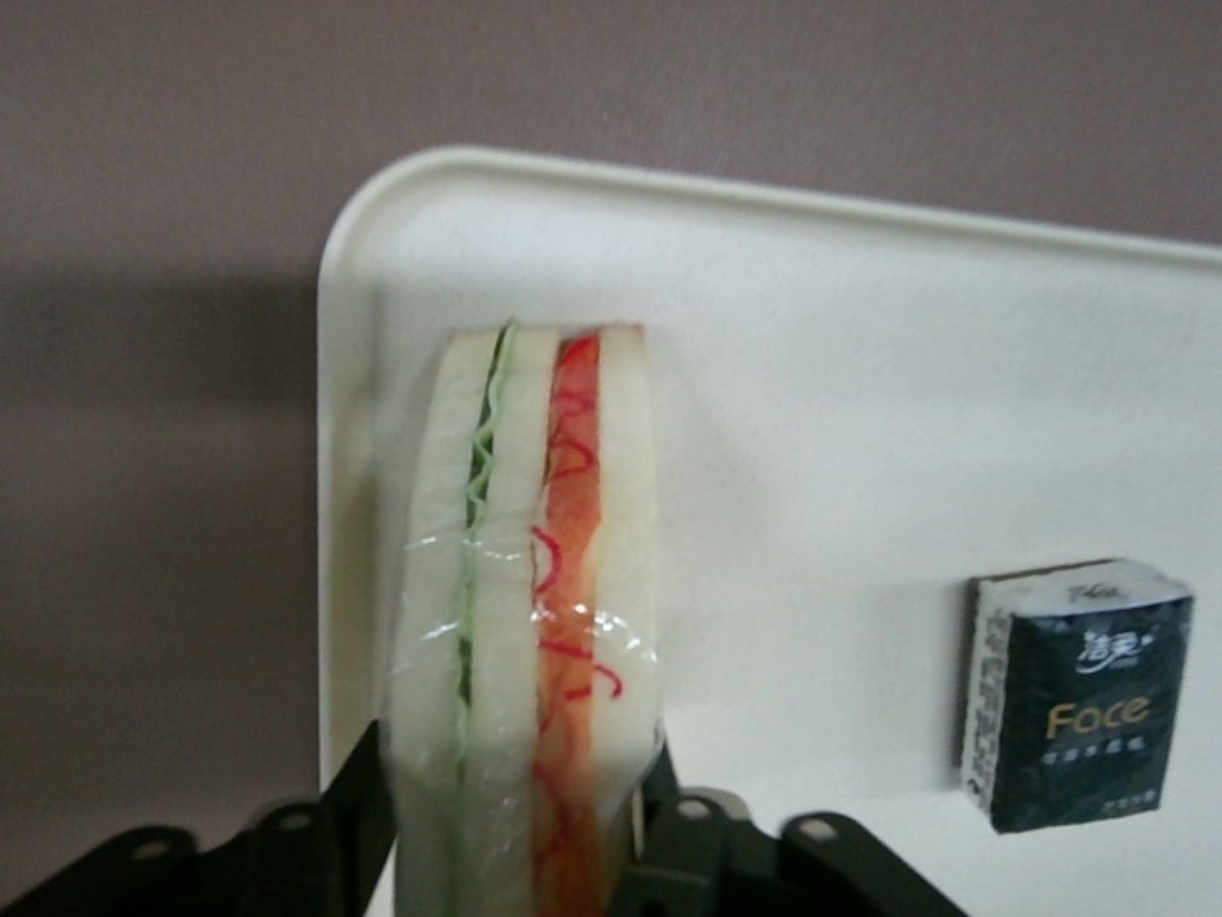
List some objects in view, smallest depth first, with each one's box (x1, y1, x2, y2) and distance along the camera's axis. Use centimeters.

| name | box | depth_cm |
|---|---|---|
| black tissue pack | [962, 560, 1193, 833] | 19.0 |
| white tray | [319, 149, 1222, 917] | 20.2 |

